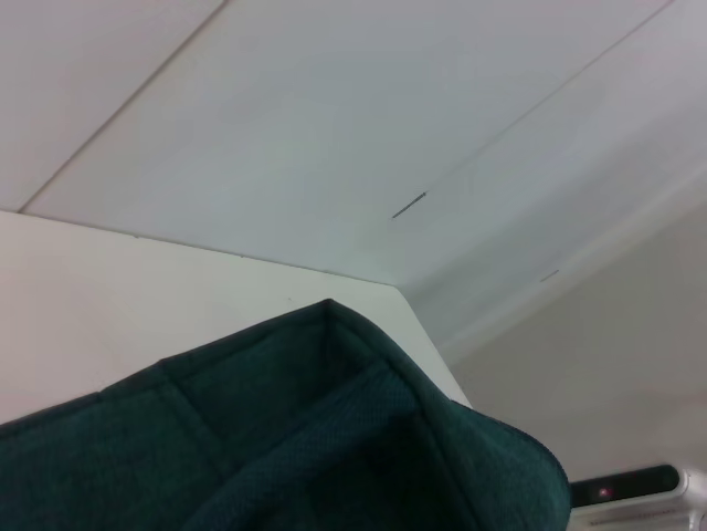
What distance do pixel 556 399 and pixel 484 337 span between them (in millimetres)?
214

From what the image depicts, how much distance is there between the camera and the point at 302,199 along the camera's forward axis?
0.575 m

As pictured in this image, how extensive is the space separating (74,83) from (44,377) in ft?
0.510

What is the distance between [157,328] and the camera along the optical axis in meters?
0.463

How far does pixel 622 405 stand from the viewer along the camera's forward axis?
1.497 m

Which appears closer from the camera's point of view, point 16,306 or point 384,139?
point 16,306

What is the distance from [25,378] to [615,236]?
1167 millimetres

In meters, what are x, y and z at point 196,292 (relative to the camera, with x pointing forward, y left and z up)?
(0.524, 0.117, -0.018)

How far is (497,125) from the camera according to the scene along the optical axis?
0.627 meters

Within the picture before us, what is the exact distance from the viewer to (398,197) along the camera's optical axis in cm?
66.3

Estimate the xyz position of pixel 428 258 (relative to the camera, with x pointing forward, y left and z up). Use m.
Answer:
(0.875, -0.106, 0.014)

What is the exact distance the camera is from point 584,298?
1.534 m

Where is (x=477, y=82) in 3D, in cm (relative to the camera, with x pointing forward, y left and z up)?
(54.1, -10.5, 14.9)

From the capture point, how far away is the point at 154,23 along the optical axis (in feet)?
1.117

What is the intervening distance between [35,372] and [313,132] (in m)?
0.247

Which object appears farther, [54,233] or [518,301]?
[518,301]

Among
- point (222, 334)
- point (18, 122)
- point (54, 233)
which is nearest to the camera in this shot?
point (18, 122)

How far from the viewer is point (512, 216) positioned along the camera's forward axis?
88.4cm

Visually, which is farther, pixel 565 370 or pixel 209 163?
pixel 565 370

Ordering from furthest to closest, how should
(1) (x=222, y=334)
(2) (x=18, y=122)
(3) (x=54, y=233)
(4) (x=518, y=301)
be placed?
(4) (x=518, y=301) → (1) (x=222, y=334) → (3) (x=54, y=233) → (2) (x=18, y=122)

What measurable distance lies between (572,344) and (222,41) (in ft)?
4.391

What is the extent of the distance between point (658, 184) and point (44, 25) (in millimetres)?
1017

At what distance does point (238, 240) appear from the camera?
1.921 feet
